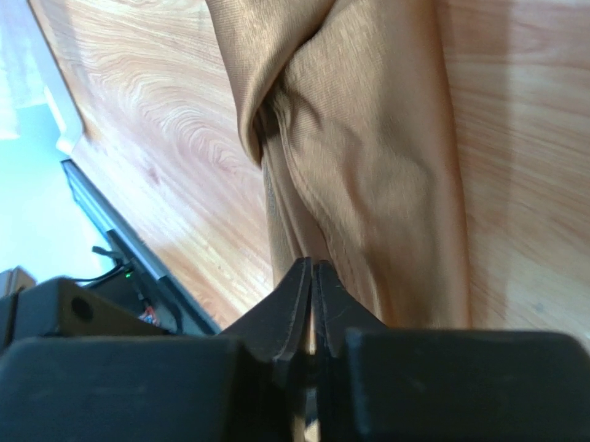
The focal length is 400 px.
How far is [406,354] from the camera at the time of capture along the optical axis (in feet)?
0.11

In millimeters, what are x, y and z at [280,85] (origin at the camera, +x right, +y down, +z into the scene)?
(-5, -54, 156)

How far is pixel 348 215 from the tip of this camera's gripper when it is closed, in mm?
23

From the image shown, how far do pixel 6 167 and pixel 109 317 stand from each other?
651 mm

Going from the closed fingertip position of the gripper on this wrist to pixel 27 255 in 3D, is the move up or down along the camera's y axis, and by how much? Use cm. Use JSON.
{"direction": "down", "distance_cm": 4.3}

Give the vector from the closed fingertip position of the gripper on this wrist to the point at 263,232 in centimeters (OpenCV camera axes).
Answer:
(-2.3, -1.0, 7.2)

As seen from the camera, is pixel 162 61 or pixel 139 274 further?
pixel 139 274

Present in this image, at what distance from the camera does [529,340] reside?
33 mm

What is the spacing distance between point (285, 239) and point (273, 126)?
49mm

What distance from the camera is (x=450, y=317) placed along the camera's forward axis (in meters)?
0.13

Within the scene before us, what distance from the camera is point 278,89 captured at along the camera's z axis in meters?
0.16

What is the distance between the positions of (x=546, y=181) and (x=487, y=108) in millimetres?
24

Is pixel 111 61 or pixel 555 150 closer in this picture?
pixel 555 150

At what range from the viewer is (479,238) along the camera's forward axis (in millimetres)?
117

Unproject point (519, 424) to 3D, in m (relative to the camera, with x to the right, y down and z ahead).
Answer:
(0.017, 0.015, 0.029)

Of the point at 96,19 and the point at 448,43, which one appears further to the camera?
the point at 96,19

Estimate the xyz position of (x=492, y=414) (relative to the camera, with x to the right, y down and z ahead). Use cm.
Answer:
(1.5, 1.5, 2.9)

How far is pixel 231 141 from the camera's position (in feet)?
0.69

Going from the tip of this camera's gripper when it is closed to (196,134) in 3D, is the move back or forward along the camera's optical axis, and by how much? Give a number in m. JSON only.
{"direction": "forward", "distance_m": 0.091}

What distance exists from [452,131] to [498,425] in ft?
0.32

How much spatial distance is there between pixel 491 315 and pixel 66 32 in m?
0.42

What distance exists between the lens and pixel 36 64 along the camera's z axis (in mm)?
395

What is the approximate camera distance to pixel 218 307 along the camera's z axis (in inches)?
13.22

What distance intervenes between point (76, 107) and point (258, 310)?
454 millimetres

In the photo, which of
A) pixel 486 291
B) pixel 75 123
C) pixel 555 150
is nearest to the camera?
pixel 555 150

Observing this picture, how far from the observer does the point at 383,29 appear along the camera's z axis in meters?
0.11

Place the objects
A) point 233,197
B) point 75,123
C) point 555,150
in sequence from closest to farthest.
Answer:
point 555,150 < point 233,197 < point 75,123
